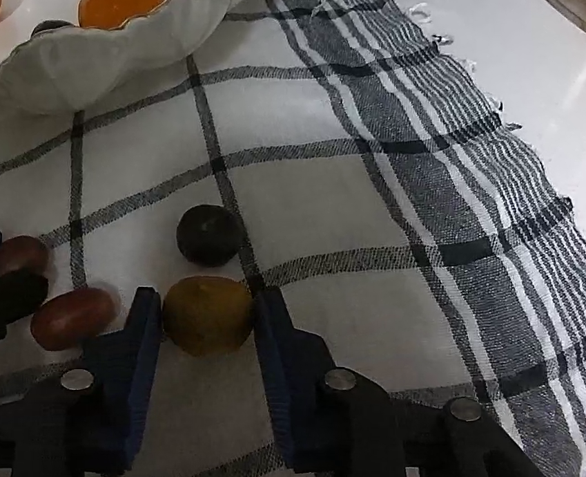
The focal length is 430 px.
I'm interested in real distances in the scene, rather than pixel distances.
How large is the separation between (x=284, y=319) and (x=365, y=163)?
0.280 ft

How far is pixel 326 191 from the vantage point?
162 mm

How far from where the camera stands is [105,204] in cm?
15.4

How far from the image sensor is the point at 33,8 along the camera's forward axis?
0.217 metres

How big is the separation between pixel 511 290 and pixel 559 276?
0.024 m

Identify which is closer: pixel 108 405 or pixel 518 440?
pixel 108 405

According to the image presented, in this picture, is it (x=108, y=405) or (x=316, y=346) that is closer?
(x=108, y=405)

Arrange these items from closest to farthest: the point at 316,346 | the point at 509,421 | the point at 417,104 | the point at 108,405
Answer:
the point at 108,405
the point at 316,346
the point at 509,421
the point at 417,104

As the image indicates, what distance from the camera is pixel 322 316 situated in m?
0.138

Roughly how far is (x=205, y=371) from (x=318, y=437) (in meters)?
0.062

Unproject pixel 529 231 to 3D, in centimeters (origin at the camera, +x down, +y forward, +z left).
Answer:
(0.0, 15.5, -9.7)

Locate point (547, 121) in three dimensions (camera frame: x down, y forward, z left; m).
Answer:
(-0.055, 0.193, -0.140)

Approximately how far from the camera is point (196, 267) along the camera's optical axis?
14.4 centimetres

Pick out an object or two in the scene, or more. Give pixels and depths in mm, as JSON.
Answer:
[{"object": "yellow-brown fruit", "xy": [208, 315], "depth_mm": 115}, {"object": "white scalloped bowl", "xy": [36, 89], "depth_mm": 123}, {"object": "black plum", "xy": [210, 235], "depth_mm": 140}]

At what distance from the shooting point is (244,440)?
4.65 inches

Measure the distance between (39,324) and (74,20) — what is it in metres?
0.193

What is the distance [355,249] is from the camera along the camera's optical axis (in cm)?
15.1

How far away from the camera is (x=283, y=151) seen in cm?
17.1
